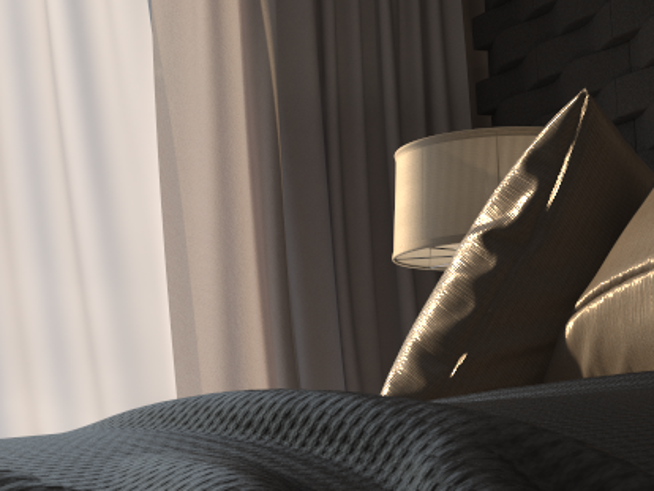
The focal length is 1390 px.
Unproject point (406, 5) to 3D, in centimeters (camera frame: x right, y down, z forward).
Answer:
(25, -73, 424)

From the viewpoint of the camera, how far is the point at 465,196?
108 inches

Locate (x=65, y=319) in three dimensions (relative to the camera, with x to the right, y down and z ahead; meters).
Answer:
(-0.66, 0.19, 3.61)

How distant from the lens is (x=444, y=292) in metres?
1.64

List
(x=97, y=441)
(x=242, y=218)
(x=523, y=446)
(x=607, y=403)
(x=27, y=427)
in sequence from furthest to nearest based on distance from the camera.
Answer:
(x=242, y=218) > (x=27, y=427) > (x=607, y=403) > (x=97, y=441) > (x=523, y=446)

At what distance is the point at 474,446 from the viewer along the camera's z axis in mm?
391

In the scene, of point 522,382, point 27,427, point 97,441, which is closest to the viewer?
point 97,441

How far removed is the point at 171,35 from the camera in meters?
3.85

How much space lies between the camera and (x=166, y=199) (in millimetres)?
3786

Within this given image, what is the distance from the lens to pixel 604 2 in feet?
11.5

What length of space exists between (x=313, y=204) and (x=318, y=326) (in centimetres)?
34

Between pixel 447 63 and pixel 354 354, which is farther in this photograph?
pixel 447 63

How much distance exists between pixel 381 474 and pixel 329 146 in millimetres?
3602

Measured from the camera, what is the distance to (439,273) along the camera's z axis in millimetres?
4153

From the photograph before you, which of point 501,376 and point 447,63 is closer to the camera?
point 501,376

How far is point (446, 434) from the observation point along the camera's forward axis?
404 millimetres

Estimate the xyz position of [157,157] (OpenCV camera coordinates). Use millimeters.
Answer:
(-451, -237, 3827)

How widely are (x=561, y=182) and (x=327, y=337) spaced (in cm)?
236

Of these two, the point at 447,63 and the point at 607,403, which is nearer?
the point at 607,403

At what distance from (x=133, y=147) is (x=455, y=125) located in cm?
100

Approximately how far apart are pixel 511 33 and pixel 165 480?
12.0 feet

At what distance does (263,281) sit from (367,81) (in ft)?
2.38

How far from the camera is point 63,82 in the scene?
3.77 m
